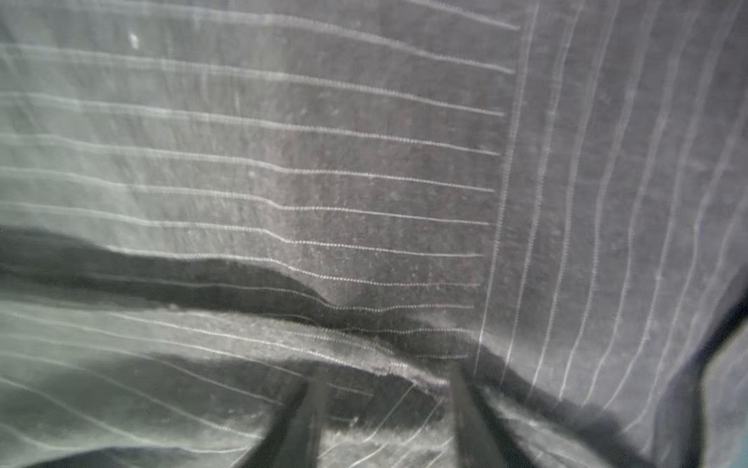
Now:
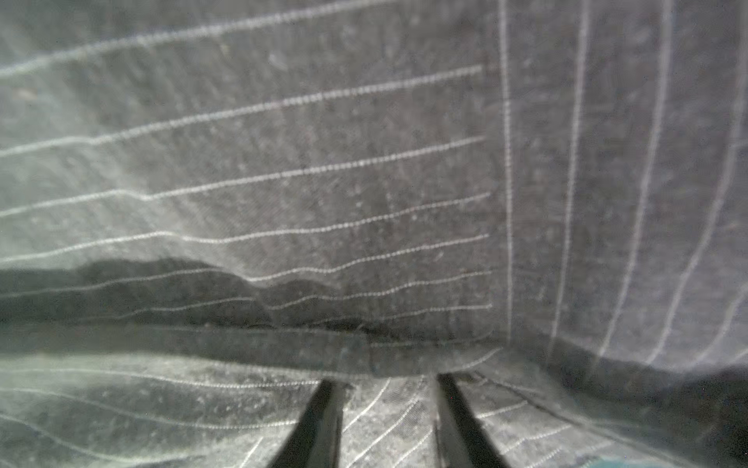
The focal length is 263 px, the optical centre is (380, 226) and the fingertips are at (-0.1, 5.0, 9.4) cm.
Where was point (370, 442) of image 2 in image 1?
[349, 464]
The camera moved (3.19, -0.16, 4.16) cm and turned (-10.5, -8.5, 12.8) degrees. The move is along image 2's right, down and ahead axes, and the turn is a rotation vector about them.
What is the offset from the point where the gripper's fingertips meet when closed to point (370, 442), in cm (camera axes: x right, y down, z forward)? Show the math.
Same point in image 1: (349, 464)
Lens distortion: small
Corrected for the turn = (349, 464) rotated by (10.5, 8.5, -12.8) degrees = (431, 386)
Shift in x = 431 - 370 = 61 px
Pixels from centre = 431 - 380 = 51 px
Depth = (focal length * move right - pixels from centre * move ahead) / shift = (263 * 3.19 - 51 * 4.16) / 61 = (838.97 - 212.16) / 61 = 626.81 / 61 = 10.3 cm
Right of the camera: about -0.4 cm
Down from the camera: about 7.9 cm
From the fingertips = (right, down, depth) - fingertips = (-0.4, 7.9, 10.3) - (-0.1, 5.0, 9.4) = (-0.3, 2.9, 0.9) cm
Is that point where the fingertips would close? no
